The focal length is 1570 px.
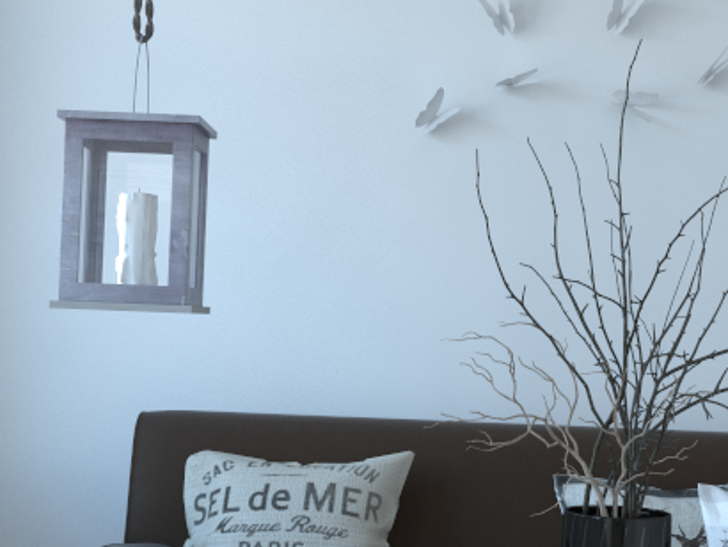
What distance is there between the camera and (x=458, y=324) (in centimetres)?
387

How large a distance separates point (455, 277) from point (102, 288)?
1468mm

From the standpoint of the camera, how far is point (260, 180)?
3924 millimetres

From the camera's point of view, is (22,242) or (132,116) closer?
(132,116)

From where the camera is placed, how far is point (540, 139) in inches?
152

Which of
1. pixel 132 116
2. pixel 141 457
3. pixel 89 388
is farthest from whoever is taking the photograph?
pixel 89 388

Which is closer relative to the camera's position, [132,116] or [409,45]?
[132,116]

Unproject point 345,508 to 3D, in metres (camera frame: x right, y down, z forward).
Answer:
(-0.04, 0.51, 3.43)

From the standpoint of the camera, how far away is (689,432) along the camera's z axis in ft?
11.9

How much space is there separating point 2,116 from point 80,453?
86 centimetres

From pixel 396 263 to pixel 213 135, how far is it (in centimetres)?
123

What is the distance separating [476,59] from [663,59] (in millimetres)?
459

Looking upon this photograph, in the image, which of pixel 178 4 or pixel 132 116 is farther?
pixel 178 4

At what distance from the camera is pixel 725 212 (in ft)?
12.5

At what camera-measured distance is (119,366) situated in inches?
155

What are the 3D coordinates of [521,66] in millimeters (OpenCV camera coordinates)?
(388, -510, 3877)

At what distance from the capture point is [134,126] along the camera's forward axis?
8.41ft

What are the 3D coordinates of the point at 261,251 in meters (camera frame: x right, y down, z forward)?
(-0.25, -0.05, 3.92)

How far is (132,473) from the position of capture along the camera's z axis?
12.1ft

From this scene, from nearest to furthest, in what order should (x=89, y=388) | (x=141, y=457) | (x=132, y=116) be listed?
(x=132, y=116)
(x=141, y=457)
(x=89, y=388)

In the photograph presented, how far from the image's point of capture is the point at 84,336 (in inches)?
155

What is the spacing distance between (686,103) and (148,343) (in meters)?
1.45

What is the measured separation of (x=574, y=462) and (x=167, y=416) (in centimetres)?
96
